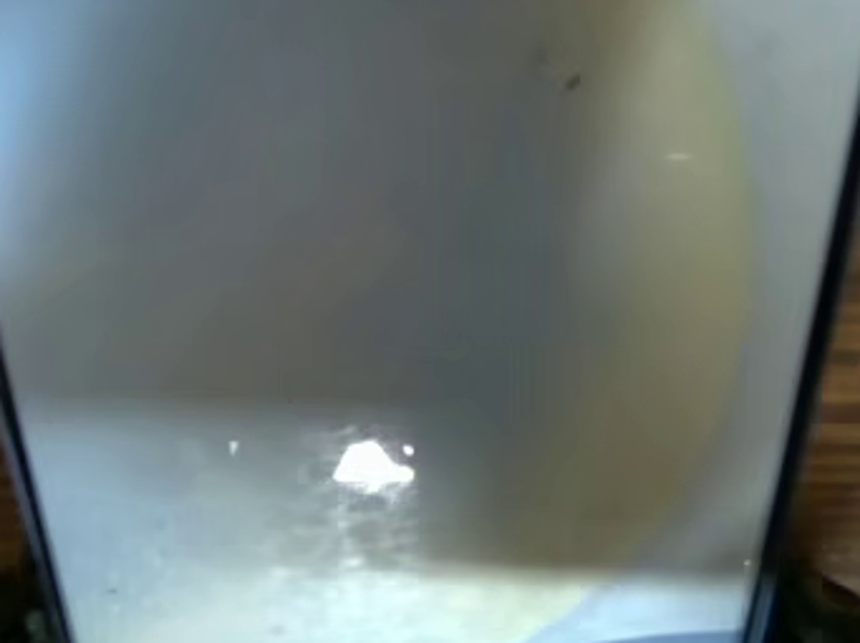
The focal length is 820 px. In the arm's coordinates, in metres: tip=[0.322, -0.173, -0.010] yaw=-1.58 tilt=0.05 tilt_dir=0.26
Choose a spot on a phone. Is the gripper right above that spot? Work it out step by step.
Phone: pixel (404, 124)
Spot straight below the gripper: (412, 604)
Gap right in the picture ≈ -0.001 m
Gap up in the picture ≈ 0.057 m
Picture right, in the arm's axes = (cos(yaw), sin(yaw)) = (cos(-1.58), sin(-1.58)) = (-0.009, -1.000)
Picture up, in the arm's axes = (-sin(yaw), cos(yaw)) = (1.000, -0.009)
Move = gap right × picture right + gap up × picture up = -0.001 × (-0.009, -1.000) + 0.057 × (1.000, -0.009) = (0.057, 0.000) m
Goal = tip + move = (0.322, -0.173) + (0.057, 0.000) = (0.379, -0.173) m
Distance to move = √(0.057² + 0.000²) = 0.057 m
Lined up (within 0.02 m)? 0.057 ≥ 0.02, so no
